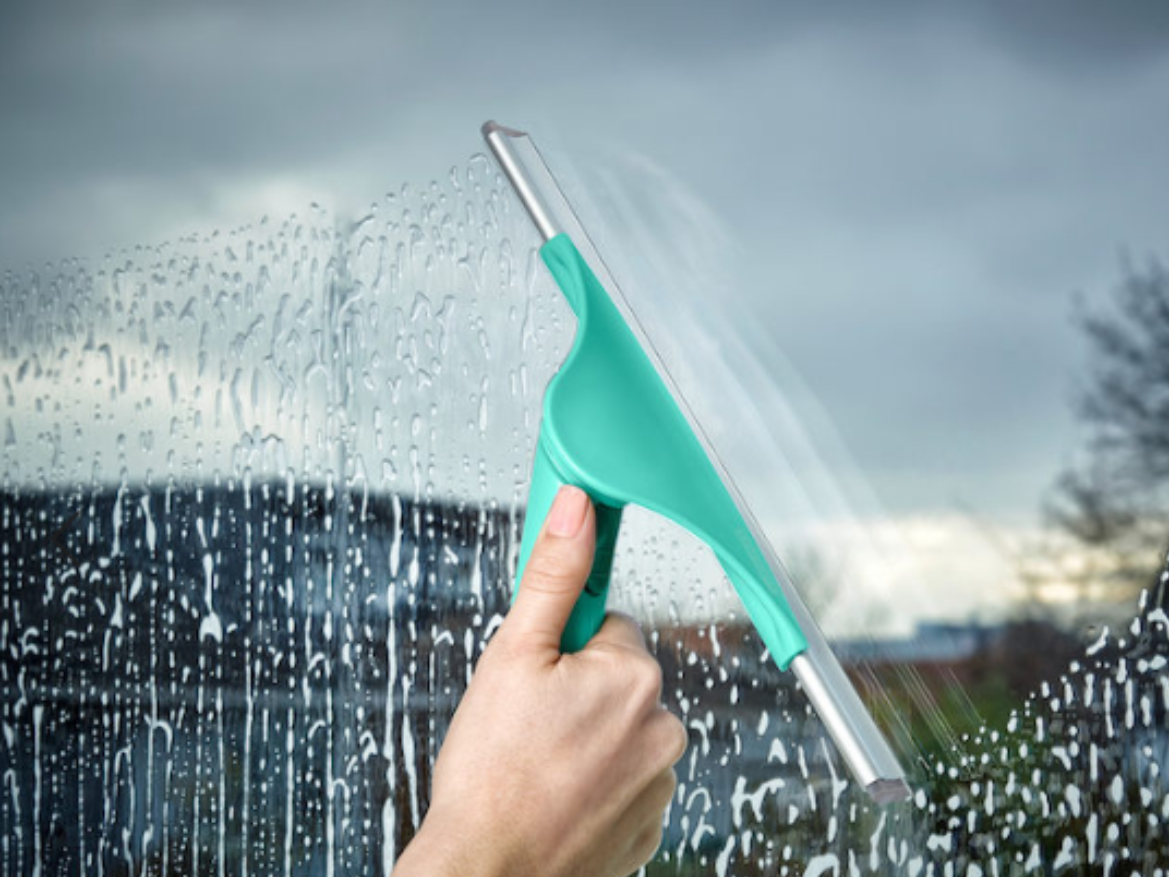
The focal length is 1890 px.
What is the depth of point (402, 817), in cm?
101.9
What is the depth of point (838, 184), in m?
0.91
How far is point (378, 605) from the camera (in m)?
1.03
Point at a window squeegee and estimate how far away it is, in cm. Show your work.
Position in the image: (659, 470)
Opposite edges: (483, 129), (875, 797)
Span in pixels = sqrt((875 - 483)^2 + (797 - 129)^2) = 775 px
Physical span ≈ 29.5 cm
Depth = focal length * physical span / span in pixels = 1890 * 29.5 / 775 = 71.9 cm
